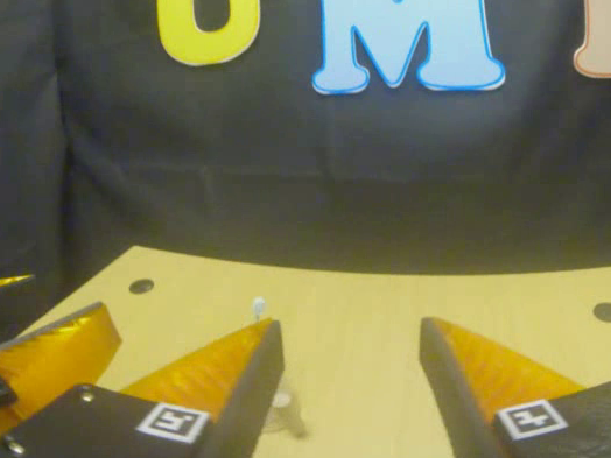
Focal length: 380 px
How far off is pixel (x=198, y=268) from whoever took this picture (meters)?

The camera is separated from pixel (x=198, y=268) by 0.785m.

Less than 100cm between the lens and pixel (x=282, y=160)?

yes

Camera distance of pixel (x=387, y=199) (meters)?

The distance from the camera to pixel (x=387, y=199) is 0.695m.

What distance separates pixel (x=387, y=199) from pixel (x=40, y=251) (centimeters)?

The segment joining pixel (x=387, y=199) and pixel (x=40, y=251) has a length of 99.6cm.

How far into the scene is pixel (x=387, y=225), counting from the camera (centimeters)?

The camera sees pixel (x=387, y=225) at a depth of 72.3cm.

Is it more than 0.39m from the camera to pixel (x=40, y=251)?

yes

